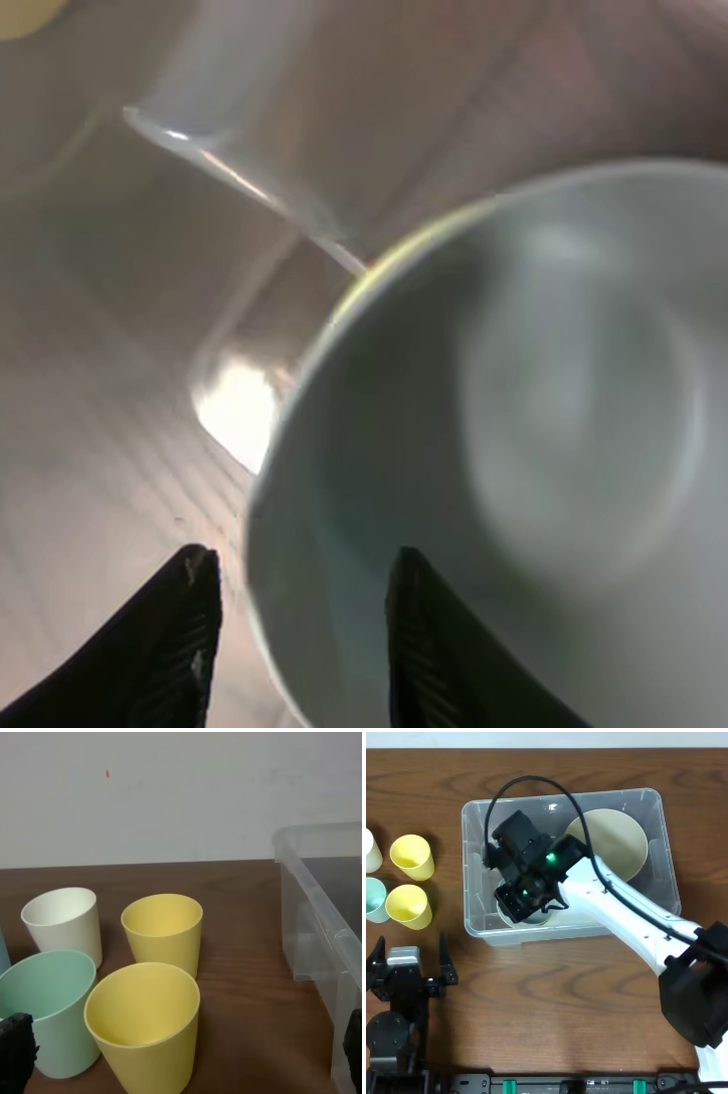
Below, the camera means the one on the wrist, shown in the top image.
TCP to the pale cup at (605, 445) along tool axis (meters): 0.068
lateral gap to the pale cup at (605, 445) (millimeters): 77 to the right
